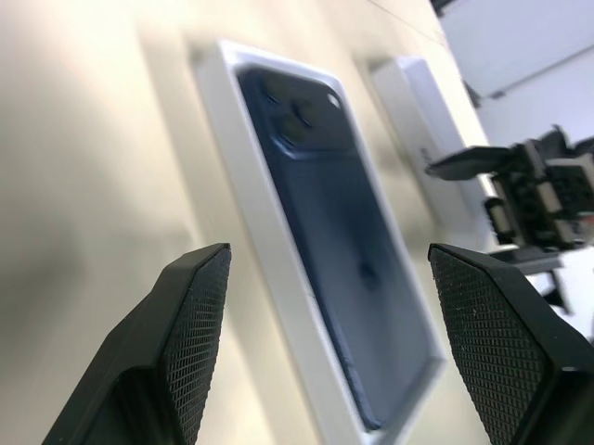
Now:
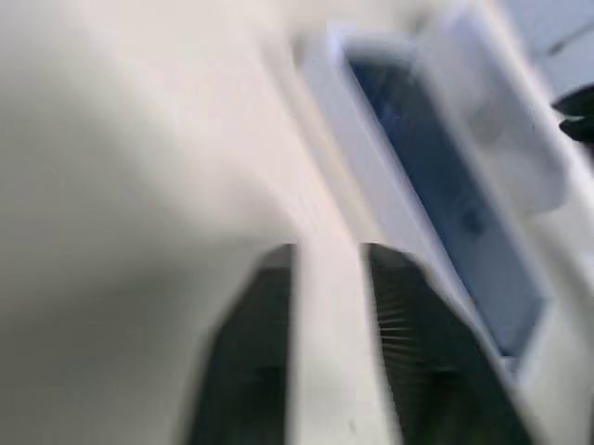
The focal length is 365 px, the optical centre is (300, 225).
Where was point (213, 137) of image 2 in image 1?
[161, 175]
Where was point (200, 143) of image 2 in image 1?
[149, 181]
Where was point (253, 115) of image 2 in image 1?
[203, 155]
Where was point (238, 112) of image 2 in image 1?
[189, 152]
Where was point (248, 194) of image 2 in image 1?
[189, 230]
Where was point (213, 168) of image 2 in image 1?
[159, 205]
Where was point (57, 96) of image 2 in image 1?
[15, 132]
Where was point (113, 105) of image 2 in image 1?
[69, 142]
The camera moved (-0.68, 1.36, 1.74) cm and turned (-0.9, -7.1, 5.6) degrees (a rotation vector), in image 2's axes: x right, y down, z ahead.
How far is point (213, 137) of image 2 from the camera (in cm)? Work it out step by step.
Match in image 1: (161, 175)
Lens distortion: small
Without the rotation = (161, 175) rotated by (0.9, 7.1, -5.6) degrees = (206, 182)
Disparity in y = 182 − 137 = 45 px
Pixels from centre = 182 − 225 = -43 px
Depth = (focal length × move down − pixels from centre × move ahead) ÷ disparity = (365 × 1.36 − (-43) × 1.74) ÷ 45 = (496.4 − (-74.82)) ÷ 45 = 571.22 ÷ 45 = 12.7 cm
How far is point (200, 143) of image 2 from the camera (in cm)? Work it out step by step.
Match in image 1: (149, 181)
Lens distortion: small
Without the rotation = (149, 181) rotated by (0.9, 7.1, -5.6) degrees = (196, 189)
Disparity in y = 189 − 143 = 46 px
Pixels from centre = 189 − 225 = -36 px
Depth = (focal length × move down − pixels from centre × move ahead) ÷ disparity = (365 × 1.36 − (-36) × 1.74) ÷ 46 = (496.4 − (-62.64)) ÷ 46 = 559.04 ÷ 46 = 12.2 cm
